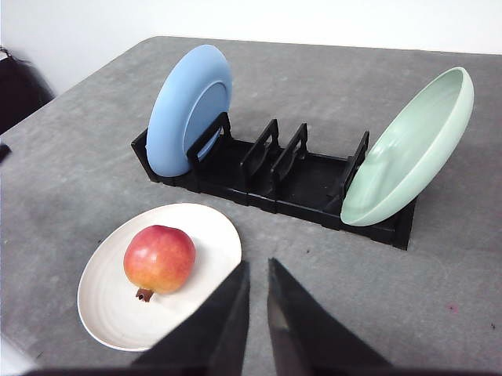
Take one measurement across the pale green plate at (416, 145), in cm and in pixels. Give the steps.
Physical span ≈ 17.6 cm
Edges: (353, 225), (469, 77)
Span in the image = √((469 − 353)² + (225 − 77)²) = 188 px
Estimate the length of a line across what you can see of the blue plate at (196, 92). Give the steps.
Physical span ≈ 18.4 cm
Edges: (151, 165), (223, 55)
Span in the image = √((223 − 151)² + (165 − 55)²) = 131 px
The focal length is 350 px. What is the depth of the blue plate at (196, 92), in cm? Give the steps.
Depth = focal length × physical span ÷ span in the image = 350 × 18.4 ÷ 131 = 49.2 cm
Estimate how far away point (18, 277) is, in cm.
49.2
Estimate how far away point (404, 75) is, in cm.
66.7
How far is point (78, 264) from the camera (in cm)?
49.0
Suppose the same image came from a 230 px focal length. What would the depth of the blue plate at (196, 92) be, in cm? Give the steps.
Depth = focal length × physical span ÷ span in the image = 230 × 18.4 ÷ 131 = 32.3 cm
